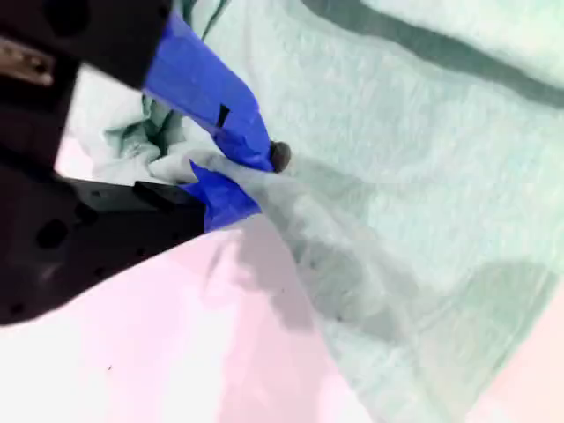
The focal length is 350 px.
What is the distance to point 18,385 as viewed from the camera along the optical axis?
26.3 centimetres

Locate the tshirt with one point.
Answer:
[424,176]

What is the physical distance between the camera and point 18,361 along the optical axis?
0.862ft
